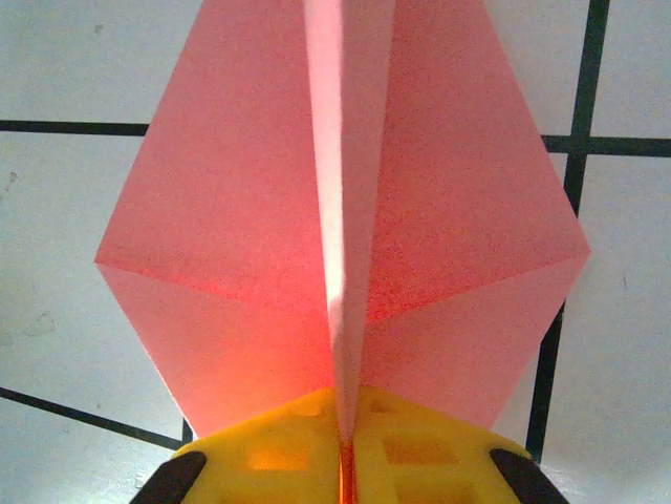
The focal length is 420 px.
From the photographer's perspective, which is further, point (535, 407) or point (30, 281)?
point (30, 281)

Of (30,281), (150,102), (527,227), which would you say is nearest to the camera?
(527,227)

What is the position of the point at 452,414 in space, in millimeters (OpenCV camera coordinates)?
(28, 38, 99)

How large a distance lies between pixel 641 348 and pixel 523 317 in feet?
0.09

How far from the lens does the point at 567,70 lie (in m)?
0.09

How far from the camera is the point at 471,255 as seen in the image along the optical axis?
0.09 meters

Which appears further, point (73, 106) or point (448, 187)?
point (73, 106)

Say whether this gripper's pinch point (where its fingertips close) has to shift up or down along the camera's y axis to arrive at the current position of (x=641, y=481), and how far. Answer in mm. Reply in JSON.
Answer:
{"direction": "down", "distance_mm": 17}

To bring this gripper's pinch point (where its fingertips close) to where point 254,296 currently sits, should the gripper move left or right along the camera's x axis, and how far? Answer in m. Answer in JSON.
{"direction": "left", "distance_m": 0.021}

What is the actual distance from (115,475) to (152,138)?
118 mm

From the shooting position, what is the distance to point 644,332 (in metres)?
0.09

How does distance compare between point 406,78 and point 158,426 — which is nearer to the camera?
point 406,78

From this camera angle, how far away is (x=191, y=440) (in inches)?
5.23

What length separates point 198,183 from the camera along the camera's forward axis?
0.10m

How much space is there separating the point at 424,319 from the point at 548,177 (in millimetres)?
42

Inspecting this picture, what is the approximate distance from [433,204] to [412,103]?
0.076 ft

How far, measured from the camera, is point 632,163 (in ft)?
0.30

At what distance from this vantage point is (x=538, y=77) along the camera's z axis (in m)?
0.10

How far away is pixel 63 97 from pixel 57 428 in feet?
0.39

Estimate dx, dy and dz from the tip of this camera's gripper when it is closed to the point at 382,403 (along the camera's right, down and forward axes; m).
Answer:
(0.007, -0.006, -0.013)

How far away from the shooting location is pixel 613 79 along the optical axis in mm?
91

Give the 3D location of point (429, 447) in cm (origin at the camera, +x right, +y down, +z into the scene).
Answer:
(1.6, 3.2, 6.9)

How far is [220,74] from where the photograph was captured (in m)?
0.10

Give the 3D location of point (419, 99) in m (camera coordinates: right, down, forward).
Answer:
(0.019, -0.035, 0.093)

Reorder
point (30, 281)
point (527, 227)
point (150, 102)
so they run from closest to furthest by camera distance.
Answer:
point (527, 227) < point (150, 102) < point (30, 281)

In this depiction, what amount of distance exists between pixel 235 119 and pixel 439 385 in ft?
0.26

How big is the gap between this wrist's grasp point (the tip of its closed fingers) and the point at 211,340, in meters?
0.04
